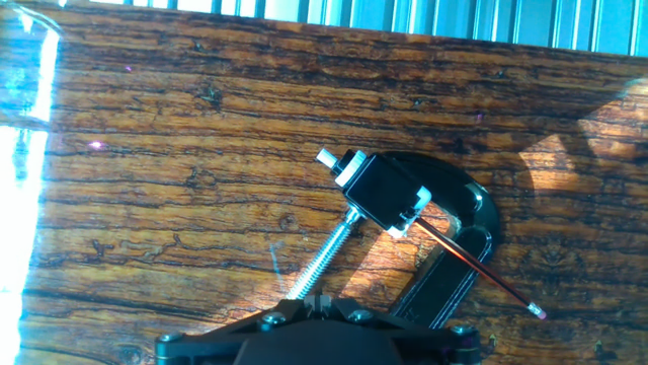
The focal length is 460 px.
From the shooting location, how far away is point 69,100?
0.417 meters

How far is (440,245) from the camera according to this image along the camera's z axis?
0.424m

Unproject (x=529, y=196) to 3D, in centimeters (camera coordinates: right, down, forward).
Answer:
(19.3, 1.7, 43.8)

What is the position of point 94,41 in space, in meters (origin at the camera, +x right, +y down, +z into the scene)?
(-0.211, -0.125, 0.418)

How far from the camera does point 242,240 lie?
1.400 feet

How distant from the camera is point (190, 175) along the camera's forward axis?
0.424 metres

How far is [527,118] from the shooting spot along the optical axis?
438mm

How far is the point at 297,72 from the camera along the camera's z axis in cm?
42.8

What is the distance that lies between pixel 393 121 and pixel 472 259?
0.143 m

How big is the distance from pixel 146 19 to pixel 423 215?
1.029ft

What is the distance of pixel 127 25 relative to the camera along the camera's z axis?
0.419 m

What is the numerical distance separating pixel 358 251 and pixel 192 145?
0.603ft

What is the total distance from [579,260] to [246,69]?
1.196 feet

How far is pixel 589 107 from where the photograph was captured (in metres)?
0.441

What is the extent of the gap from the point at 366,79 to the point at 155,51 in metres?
0.196

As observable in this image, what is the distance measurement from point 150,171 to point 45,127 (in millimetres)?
101

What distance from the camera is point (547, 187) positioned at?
1.440 feet

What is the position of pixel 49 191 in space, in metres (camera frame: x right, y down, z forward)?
(-0.252, 0.012, 0.417)

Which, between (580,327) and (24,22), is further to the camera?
(580,327)
